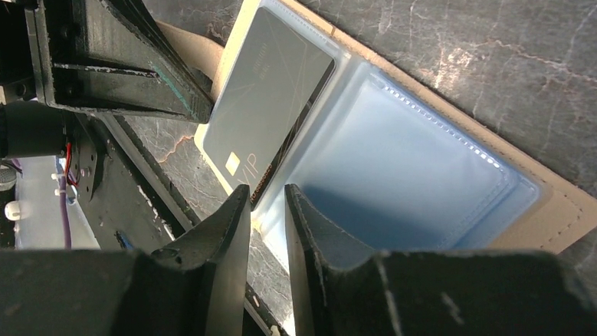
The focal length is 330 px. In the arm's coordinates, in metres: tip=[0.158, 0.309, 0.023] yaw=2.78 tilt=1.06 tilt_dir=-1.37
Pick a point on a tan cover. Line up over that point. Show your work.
Tan cover: at (557, 221)
Going straight down, the gripper lands at: (277, 189)
Error right in the picture ≈ 0.099 m
Error up in the picture ≈ 0.001 m
Picture right, in the arm's axes = (cos(yaw), sin(yaw)) = (cos(2.78), sin(2.78)) = (-0.935, 0.354)
Picture up, in the arm's axes = (-sin(yaw), cos(yaw)) = (-0.354, -0.935)
Move = error right * picture right + error up * picture up = 0.099 * (-0.935, 0.354) + 0.001 * (-0.354, -0.935) = (-0.093, 0.034) m
Goal = tip + move = (0.158, 0.309) + (-0.093, 0.034) = (0.065, 0.343) m
Distance to move = sqrt((-0.093)^2 + 0.034^2) = 0.099 m
Already lined up (within 0.02 m)? 0.099 >= 0.02, so no
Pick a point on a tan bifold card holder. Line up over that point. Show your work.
Tan bifold card holder: at (327, 123)
Going straight down, the gripper lands at: (277, 189)
Error right in the picture ≈ 0.028 m
Error up in the picture ≈ 0.030 m
Picture right, in the arm's axes = (cos(yaw), sin(yaw)) = (cos(2.78), sin(2.78)) = (-0.935, 0.354)
Picture up, in the arm's axes = (-sin(yaw), cos(yaw)) = (-0.354, -0.935)
Move = error right * picture right + error up * picture up = 0.028 * (-0.935, 0.354) + 0.030 * (-0.354, -0.935) = (-0.037, -0.018) m
Goal = tip + move = (0.158, 0.309) + (-0.037, -0.018) = (0.121, 0.291) m
Distance to move = sqrt((-0.037)^2 + (-0.018)^2) = 0.041 m
Already lined up (within 0.02 m)? 0.041 >= 0.02, so no
